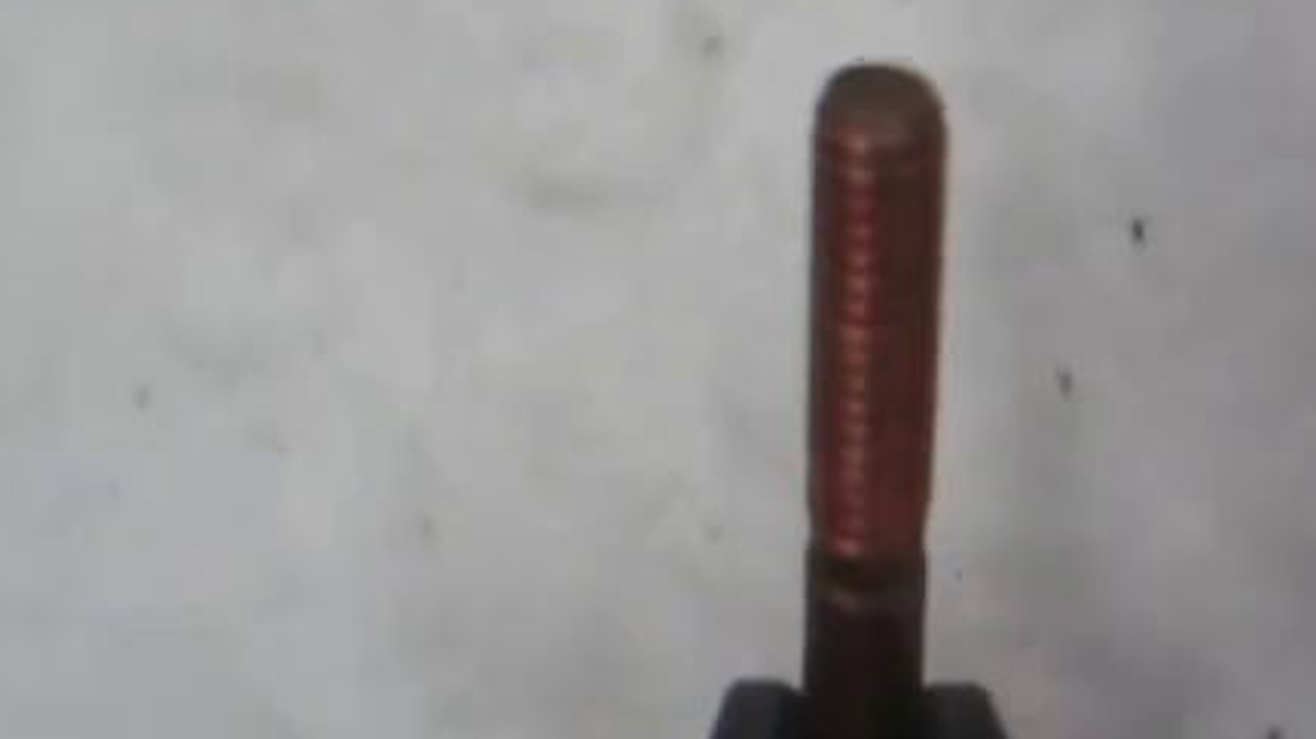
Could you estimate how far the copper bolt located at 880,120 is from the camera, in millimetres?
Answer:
About 88mm
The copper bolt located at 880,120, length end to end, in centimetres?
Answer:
About 3.2cm
